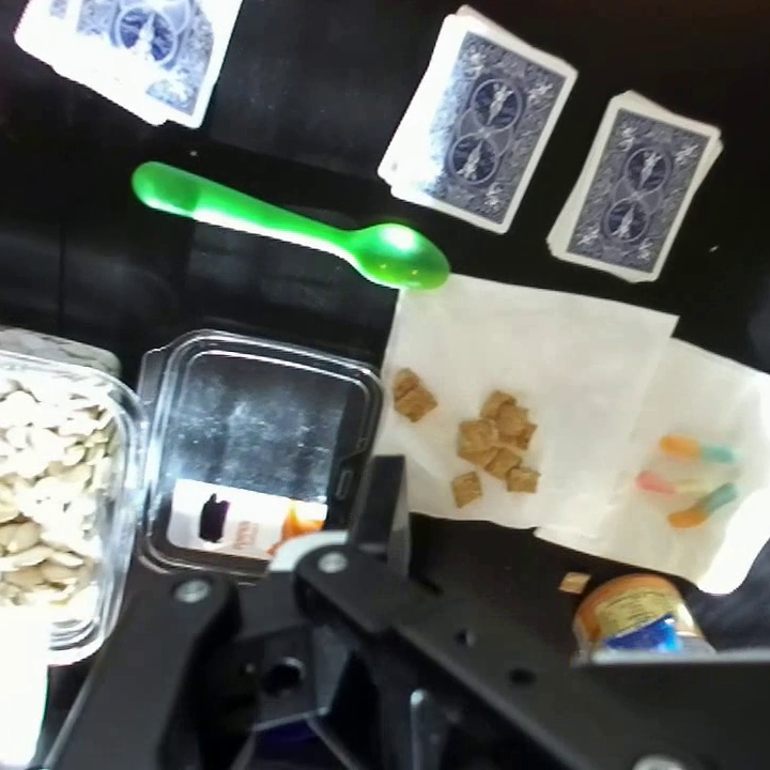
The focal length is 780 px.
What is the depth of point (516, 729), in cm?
7.7
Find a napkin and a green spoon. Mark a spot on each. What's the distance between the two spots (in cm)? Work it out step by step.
Napkin: pixel (545, 332), depth ~ 45.9 cm
Green spoon: pixel (272, 220), depth ~ 39.6 cm
Difference across the image ~ 15.3 cm
Depth difference = 45.9 - 39.6 = 6.3 cm
Straight-line distance = sqrt(difference across the image**2 + depth difference**2) = sqrt(15.3**2 + 6.3**2) = 16.5 cm
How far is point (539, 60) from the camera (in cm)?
38.3
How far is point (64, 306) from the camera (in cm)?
40.7
